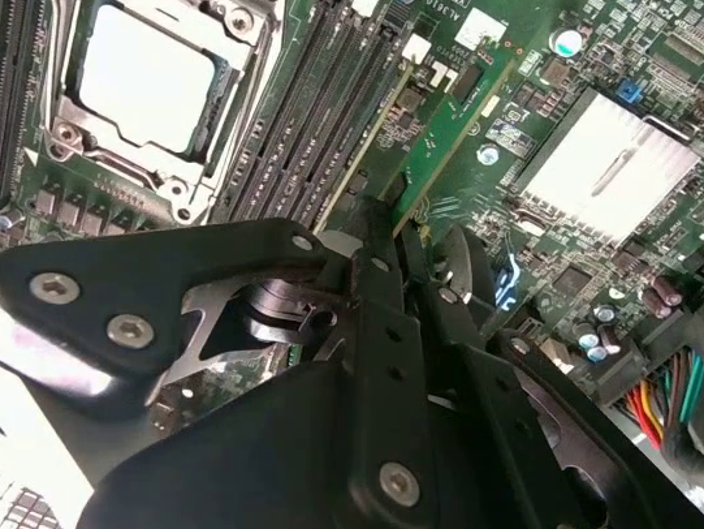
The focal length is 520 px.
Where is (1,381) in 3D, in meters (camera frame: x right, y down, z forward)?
(-0.050, 0.017, 0.072)

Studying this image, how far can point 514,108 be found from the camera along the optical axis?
7.16 inches

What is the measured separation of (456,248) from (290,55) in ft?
0.288

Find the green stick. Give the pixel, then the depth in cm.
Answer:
(445,158), 14.9 cm

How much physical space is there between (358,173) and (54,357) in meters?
0.146

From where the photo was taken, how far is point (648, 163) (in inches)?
6.92

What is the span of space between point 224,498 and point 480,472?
41 millimetres

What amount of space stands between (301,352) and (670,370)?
166 millimetres

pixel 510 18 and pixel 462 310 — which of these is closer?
pixel 462 310

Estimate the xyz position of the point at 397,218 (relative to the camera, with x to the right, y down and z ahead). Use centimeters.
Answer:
(1.4, -1.4, 15.6)

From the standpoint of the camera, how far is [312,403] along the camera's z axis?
0.081 metres

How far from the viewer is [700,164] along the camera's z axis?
0.185 meters

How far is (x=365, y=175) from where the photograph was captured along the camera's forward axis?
20.0cm

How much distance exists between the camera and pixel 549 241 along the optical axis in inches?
8.16

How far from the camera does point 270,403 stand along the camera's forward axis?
0.254 ft

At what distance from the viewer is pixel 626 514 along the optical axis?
8.9cm

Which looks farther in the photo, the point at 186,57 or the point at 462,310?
the point at 186,57

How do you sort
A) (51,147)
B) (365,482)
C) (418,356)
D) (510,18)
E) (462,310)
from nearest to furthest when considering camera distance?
(365,482) → (418,356) → (462,310) → (510,18) → (51,147)
